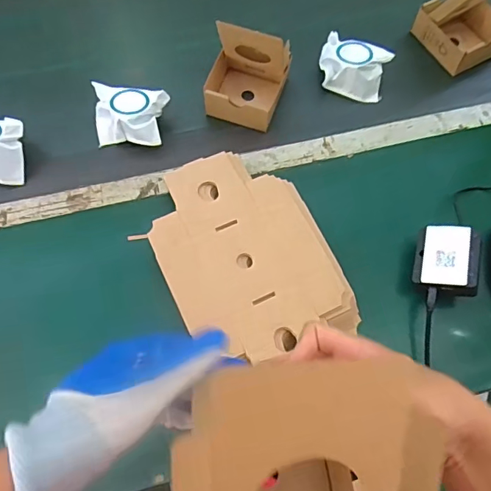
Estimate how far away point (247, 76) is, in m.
0.611
